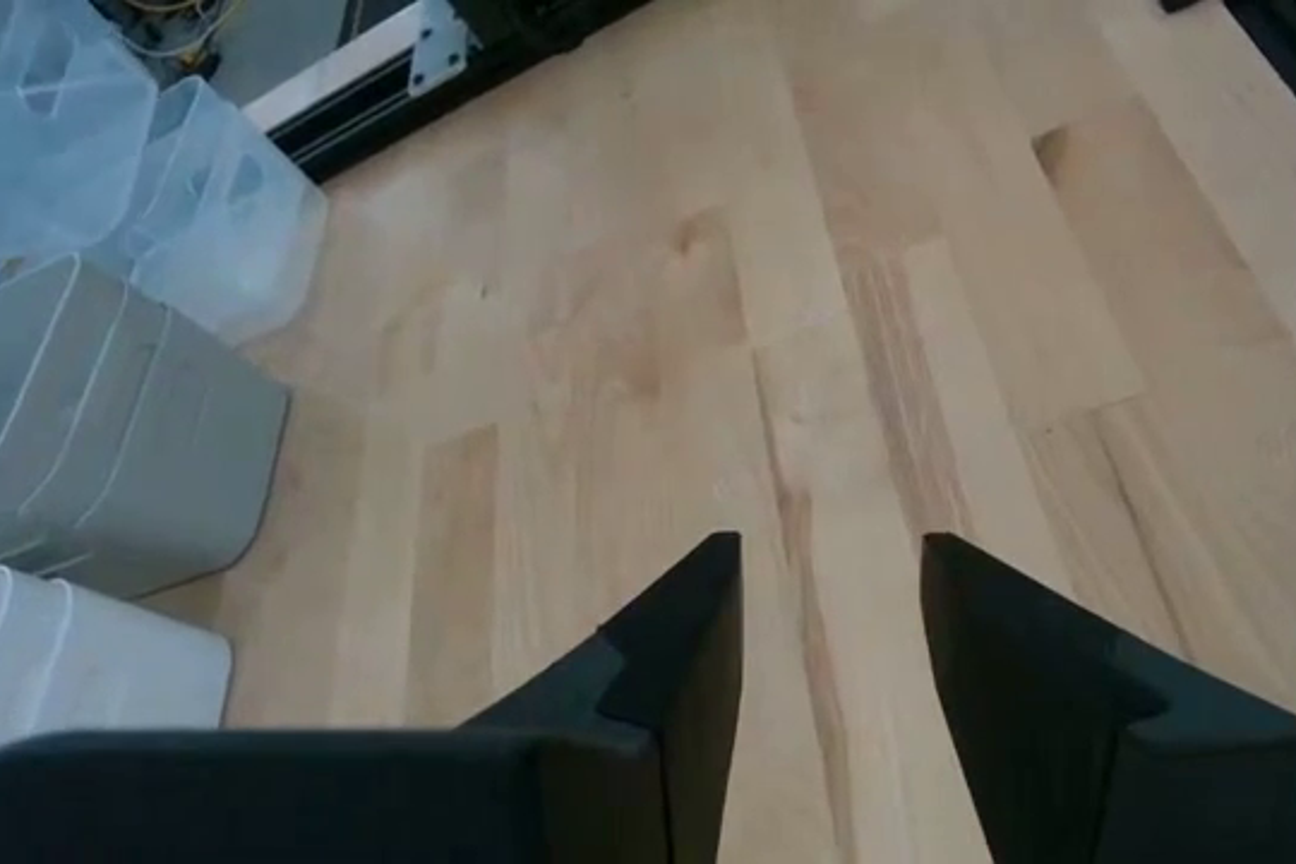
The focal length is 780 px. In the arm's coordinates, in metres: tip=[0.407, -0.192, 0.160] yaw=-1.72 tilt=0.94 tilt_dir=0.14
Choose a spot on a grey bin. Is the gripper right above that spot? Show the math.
Grey bin: at (135, 517)
Where the gripper would land: (993, 754)
Gap right in the picture ≈ -0.389 m
Gap up in the picture ≈ 0.126 m
Picture right, in the arm's axes = (cos(yaw), sin(yaw)) = (cos(-1.72), sin(-1.72)) = (-0.149, -0.989)
Picture up, in the arm's axes = (-sin(yaw), cos(yaw)) = (0.989, -0.149)
Move = gap right * picture right + gap up * picture up = -0.389 * (-0.149, -0.989) + 0.126 * (0.989, -0.149) = (0.183, 0.366) m
Target = tip + move = (0.407, -0.192) + (0.183, 0.366) = (0.590, 0.174) m
Length of the move = sqrt(0.183^2 + 0.366^2) = 0.409 m
Lined up (within 0.02 m)? 0.409 >= 0.02, so no
